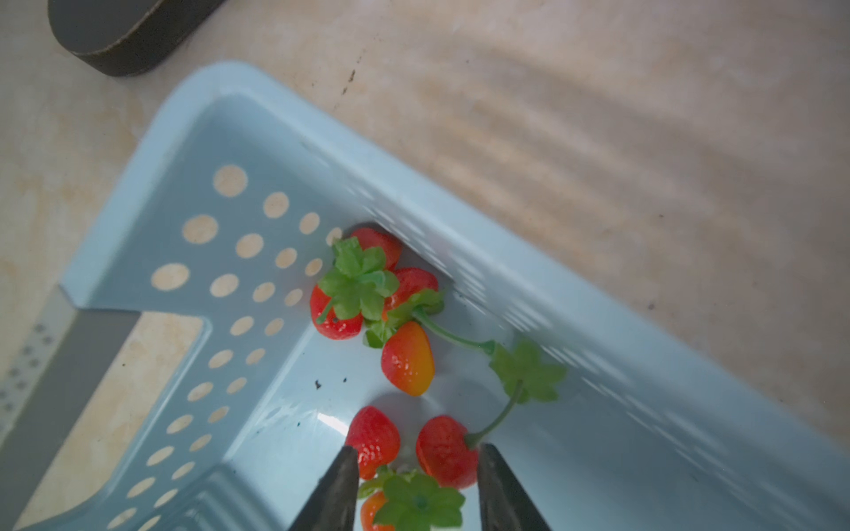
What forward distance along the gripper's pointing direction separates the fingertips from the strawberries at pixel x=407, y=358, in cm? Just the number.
2.2
